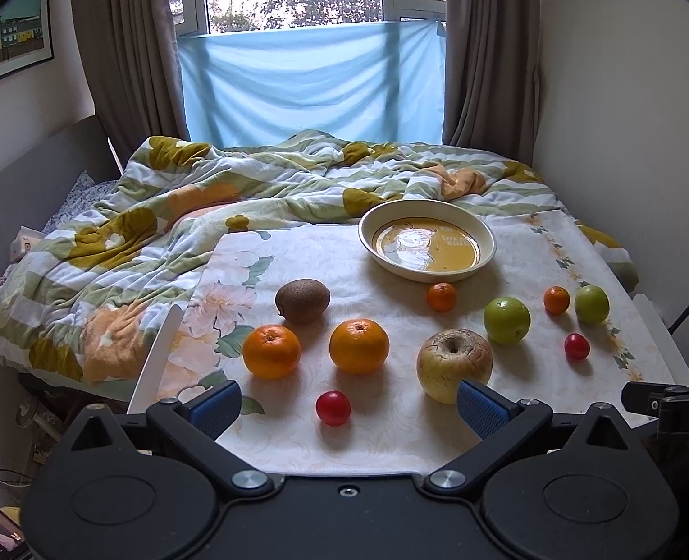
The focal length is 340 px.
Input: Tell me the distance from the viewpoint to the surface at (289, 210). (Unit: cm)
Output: around 90.5 centimetres
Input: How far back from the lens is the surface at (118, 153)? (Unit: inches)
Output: around 53.3 inches
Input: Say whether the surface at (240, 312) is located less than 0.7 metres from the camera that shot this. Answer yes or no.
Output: yes
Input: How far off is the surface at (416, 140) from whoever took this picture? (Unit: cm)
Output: around 162.6 centimetres
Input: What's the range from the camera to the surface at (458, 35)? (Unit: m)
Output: around 1.118 metres
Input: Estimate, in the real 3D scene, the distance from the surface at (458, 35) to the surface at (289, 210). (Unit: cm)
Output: around 111.2 centimetres
